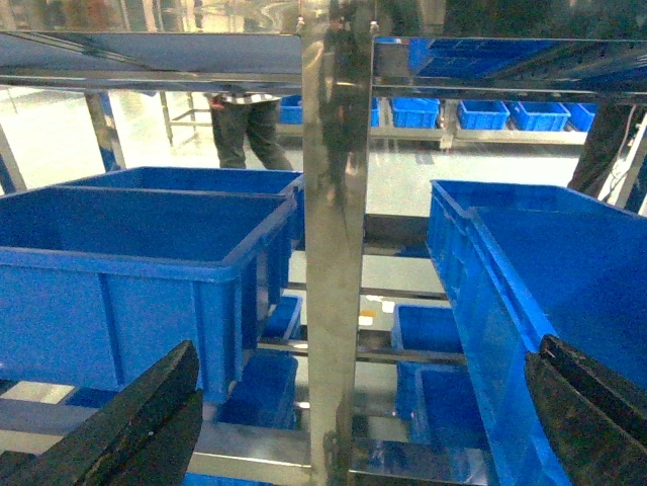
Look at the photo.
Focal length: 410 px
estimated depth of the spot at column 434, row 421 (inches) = 33.5
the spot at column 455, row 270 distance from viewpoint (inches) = 25.6
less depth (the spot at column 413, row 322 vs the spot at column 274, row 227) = spot at column 274, row 227
